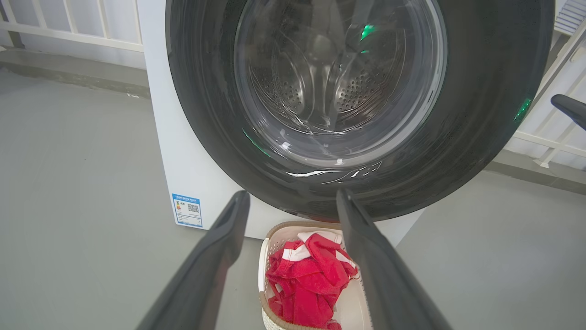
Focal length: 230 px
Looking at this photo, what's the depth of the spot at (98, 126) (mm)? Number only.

923

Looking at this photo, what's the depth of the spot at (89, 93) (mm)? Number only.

1098

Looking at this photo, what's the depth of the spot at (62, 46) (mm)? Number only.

1097

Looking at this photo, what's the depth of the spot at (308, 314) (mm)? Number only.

439

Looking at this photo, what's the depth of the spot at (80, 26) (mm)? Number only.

1015

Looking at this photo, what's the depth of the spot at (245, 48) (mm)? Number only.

357

